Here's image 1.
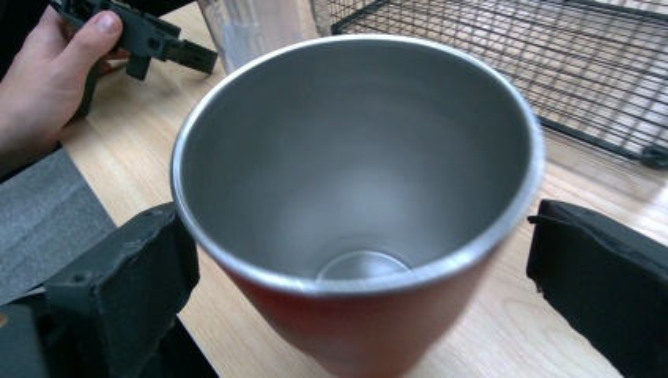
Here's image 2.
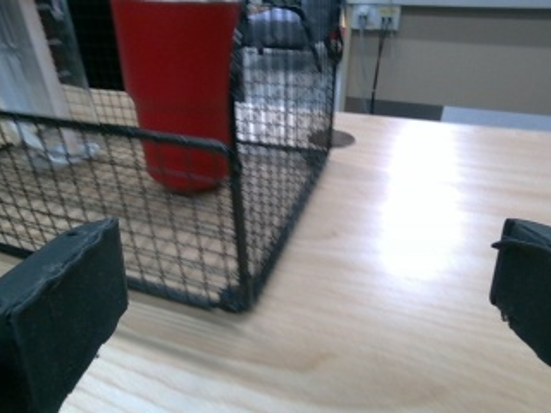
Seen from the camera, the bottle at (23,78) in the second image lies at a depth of 29cm.
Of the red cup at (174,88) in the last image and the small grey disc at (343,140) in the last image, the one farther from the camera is the small grey disc.
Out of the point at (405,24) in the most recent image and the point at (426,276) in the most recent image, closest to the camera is the point at (426,276) in the most recent image.
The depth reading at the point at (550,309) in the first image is 17cm.
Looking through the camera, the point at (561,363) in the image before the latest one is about 16cm away.
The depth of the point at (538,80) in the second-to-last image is 29cm.
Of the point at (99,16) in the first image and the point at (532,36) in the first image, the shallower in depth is the point at (99,16) in the first image.
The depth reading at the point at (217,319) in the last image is 20cm.
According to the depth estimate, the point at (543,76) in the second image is 134cm from the camera.
